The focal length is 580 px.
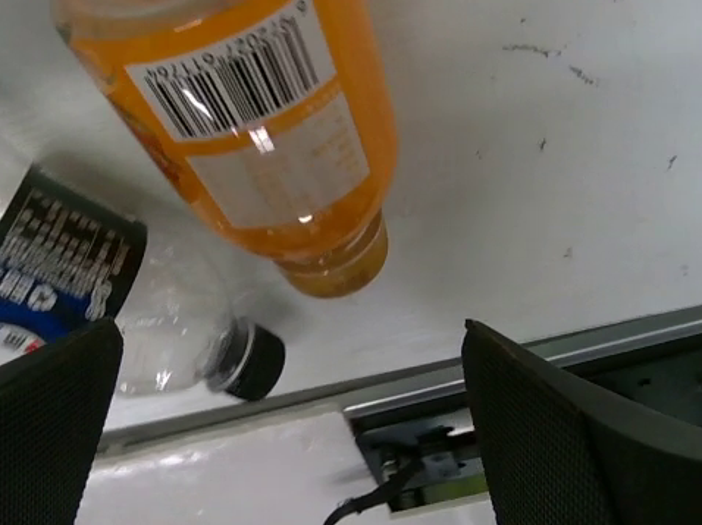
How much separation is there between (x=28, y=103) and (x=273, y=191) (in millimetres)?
102

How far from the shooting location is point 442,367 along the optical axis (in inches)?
11.19

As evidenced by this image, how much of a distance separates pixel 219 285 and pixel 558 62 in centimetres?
13.7

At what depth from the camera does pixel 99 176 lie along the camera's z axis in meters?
0.194

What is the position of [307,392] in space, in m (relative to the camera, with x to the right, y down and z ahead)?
(-0.022, 0.065, 0.288)

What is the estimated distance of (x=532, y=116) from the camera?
0.200 m

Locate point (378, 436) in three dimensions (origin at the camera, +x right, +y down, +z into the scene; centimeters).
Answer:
(1.4, 9.5, 31.4)

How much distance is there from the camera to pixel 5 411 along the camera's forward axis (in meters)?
0.092

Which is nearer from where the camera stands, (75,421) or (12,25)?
(75,421)

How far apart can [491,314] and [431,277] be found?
0.128ft

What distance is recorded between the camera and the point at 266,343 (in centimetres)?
21.9

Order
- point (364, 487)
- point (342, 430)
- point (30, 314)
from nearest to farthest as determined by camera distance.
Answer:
point (30, 314)
point (342, 430)
point (364, 487)

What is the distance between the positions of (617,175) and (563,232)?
0.029m

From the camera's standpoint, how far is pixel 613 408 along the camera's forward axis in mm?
92

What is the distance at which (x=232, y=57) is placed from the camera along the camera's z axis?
0.101 m

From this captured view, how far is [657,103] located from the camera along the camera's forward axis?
0.661ft

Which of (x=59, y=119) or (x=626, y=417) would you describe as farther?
(x=59, y=119)

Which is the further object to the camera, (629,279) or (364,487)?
(364,487)

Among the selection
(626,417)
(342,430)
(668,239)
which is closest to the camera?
(626,417)

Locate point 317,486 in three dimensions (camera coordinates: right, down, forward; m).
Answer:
(-0.020, 0.133, 0.338)

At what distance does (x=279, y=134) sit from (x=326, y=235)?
1.52 inches

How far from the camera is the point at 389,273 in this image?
9.41 inches

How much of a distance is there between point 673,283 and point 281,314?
17.4cm
